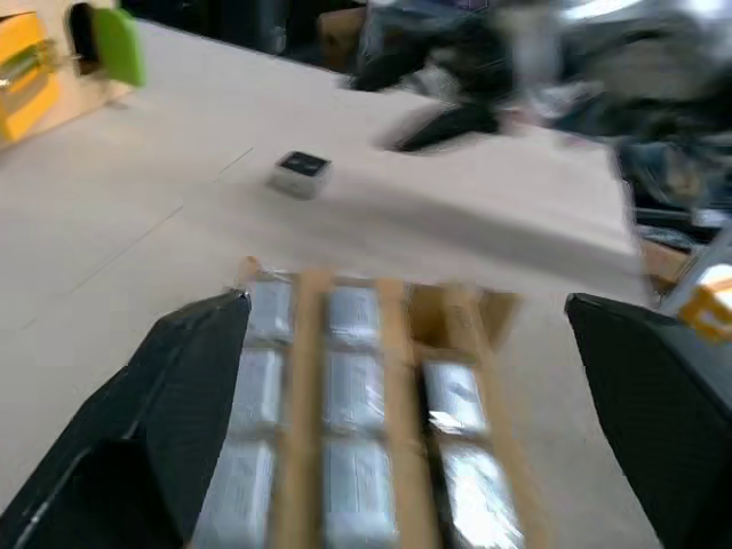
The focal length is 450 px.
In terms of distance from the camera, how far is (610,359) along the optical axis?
8.4 cm

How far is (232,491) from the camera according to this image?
0.509 feet

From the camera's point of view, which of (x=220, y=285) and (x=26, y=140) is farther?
(x=26, y=140)

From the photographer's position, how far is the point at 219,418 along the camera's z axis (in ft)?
0.269

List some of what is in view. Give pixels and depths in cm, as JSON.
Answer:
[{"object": "tray", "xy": [392, 343], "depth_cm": 23.1}]

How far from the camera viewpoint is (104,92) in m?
0.471

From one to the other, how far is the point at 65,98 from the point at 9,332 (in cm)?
27.5

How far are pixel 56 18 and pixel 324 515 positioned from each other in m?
0.472

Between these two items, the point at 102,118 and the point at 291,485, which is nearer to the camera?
the point at 291,485

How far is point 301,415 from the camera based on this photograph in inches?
7.52

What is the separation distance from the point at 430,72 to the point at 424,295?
0.158 meters

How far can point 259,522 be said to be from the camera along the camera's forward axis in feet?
0.507

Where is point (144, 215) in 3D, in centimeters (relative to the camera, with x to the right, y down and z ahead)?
(-17.5, -4.9, 35.1)

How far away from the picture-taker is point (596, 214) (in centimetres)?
47.1

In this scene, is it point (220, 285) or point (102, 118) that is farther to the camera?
point (102, 118)

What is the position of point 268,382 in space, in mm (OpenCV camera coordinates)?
(-43, 46, 196)

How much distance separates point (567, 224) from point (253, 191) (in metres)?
0.303

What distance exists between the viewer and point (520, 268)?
369mm
